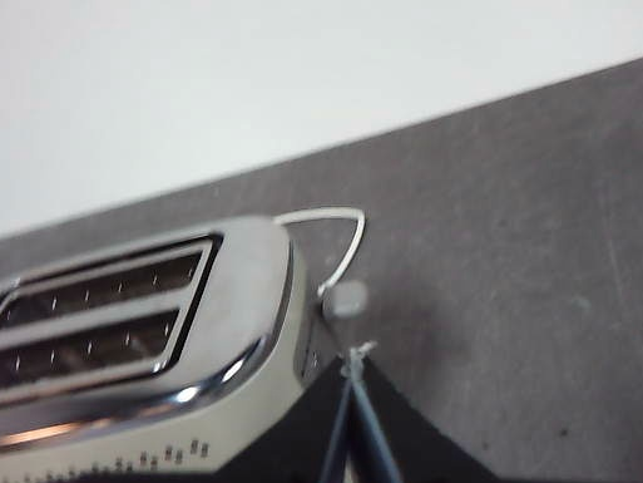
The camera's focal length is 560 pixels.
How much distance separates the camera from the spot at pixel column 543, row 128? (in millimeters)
Around 660 mm.

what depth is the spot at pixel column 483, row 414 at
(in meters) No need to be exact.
Looks like 0.40 m.

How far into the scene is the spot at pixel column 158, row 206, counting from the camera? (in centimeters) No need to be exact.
Estimated at 85 cm.

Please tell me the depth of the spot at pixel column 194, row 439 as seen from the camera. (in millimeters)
That's 265 mm.

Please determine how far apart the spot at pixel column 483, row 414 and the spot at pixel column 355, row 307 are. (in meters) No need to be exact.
Around 0.15 m, point to point.

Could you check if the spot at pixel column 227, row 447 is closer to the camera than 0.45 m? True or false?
true

